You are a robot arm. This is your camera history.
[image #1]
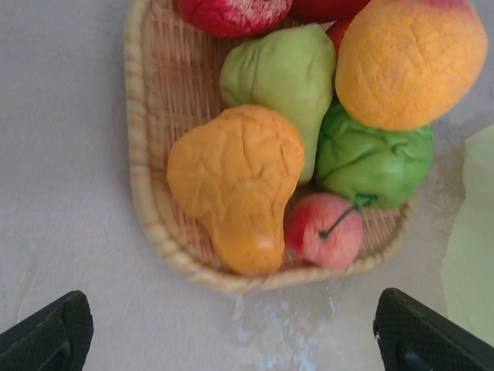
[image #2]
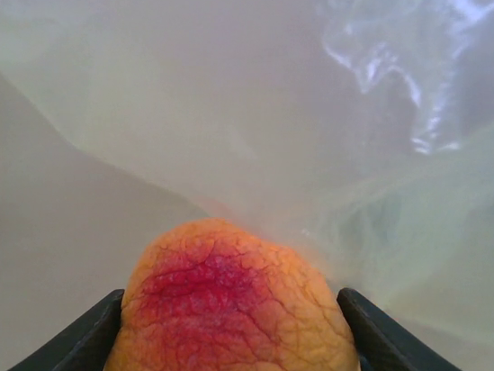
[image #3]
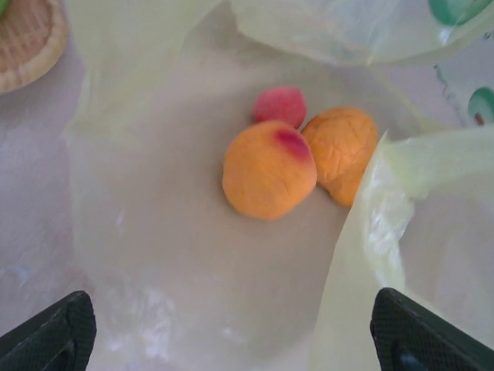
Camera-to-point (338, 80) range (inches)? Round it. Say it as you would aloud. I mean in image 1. seven inches
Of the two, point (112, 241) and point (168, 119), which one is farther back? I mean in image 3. point (168, 119)
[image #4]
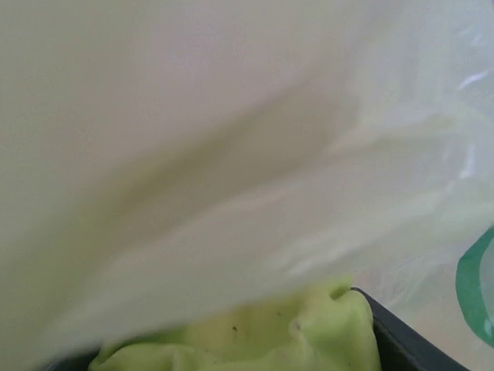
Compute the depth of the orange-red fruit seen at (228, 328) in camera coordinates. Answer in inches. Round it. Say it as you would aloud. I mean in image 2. three inches
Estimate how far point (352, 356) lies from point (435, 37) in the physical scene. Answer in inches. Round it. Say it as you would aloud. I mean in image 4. twenty-five inches
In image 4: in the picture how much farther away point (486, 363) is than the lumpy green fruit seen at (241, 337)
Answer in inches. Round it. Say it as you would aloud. eight inches
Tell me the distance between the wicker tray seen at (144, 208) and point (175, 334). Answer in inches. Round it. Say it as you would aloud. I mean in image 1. three inches
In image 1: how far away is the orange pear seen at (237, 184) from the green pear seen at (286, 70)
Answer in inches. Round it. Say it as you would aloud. three inches
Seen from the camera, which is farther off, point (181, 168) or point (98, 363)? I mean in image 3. point (181, 168)
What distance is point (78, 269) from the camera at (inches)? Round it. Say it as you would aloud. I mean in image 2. seven inches
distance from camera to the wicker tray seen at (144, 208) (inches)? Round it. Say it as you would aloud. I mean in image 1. seven inches
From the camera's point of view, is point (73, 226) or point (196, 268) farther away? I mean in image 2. point (73, 226)
